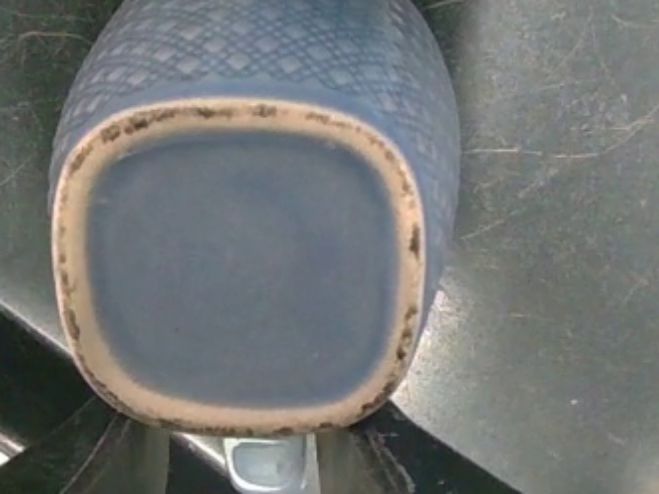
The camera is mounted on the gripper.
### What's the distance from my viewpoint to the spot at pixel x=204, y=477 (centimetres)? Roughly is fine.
21 cm

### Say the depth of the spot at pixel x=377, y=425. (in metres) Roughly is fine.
0.11 m

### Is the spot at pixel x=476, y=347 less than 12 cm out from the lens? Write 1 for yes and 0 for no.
0

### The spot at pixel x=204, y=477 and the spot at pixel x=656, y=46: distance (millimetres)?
138 mm

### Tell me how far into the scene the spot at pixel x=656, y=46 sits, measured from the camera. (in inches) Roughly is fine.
7 in

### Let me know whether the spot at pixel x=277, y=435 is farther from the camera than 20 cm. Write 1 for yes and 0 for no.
0

